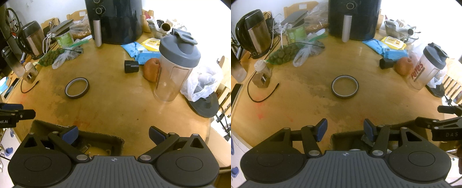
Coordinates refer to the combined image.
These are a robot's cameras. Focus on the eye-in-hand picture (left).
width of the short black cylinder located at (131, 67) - 4.9 cm.
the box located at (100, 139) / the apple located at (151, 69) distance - 23.5 cm.
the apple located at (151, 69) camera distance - 29.7 cm.
